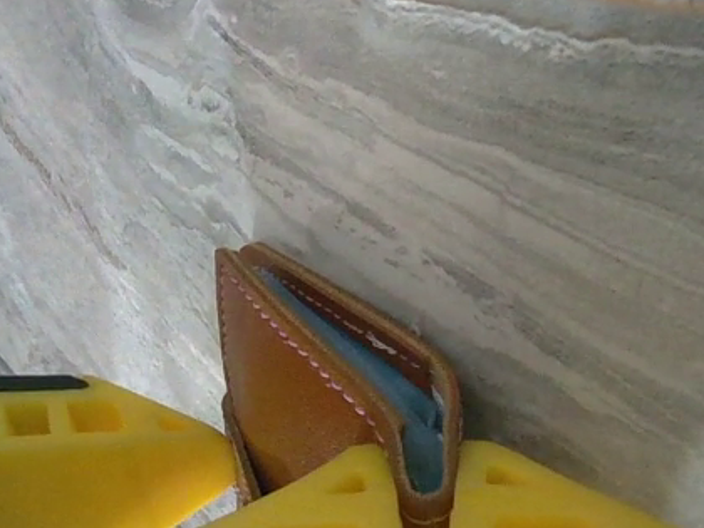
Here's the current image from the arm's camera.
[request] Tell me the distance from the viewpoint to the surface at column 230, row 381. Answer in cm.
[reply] 13.8 centimeters from the camera.
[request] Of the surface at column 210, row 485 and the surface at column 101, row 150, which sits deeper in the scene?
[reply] It's the surface at column 101, row 150.
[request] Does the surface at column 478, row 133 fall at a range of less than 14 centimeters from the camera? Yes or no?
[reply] yes
